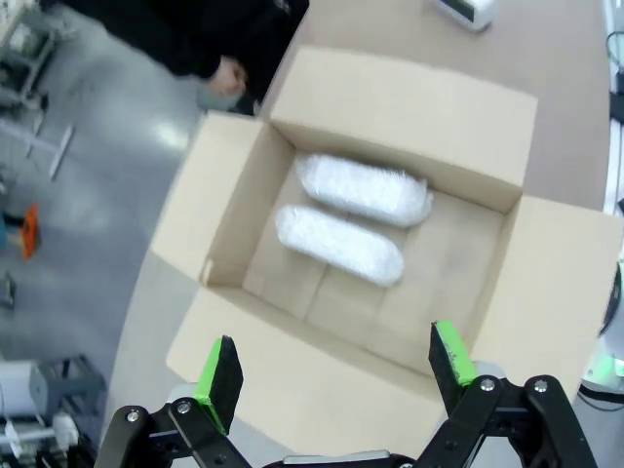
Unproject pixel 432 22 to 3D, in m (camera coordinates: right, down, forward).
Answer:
(0.218, -0.385, 0.527)

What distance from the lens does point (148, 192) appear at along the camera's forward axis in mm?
1947

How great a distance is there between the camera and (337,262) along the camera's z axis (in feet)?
1.434

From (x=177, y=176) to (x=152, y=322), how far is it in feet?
2.678

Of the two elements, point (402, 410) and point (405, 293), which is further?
point (405, 293)

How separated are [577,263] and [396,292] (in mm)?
248

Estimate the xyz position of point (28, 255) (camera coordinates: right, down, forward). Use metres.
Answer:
(-2.479, 0.162, 2.391)

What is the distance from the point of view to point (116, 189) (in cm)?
206.8

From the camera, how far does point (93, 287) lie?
6.538 feet

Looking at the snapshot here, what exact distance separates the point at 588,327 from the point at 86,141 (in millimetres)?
3052

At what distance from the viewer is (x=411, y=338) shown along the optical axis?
0.457 meters

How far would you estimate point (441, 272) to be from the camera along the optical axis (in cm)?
45.8

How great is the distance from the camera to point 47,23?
8.885ft

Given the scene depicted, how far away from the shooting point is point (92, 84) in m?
2.520

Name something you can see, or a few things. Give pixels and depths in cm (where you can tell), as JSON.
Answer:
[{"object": "box", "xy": [409, 107], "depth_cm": 40.4}, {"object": "bare clock", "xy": [466, 12]}, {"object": "wrapped clocks", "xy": [338, 244], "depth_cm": 43.9}]

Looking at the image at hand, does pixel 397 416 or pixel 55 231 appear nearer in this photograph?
pixel 397 416

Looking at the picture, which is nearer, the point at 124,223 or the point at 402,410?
the point at 402,410

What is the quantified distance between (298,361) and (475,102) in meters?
0.376
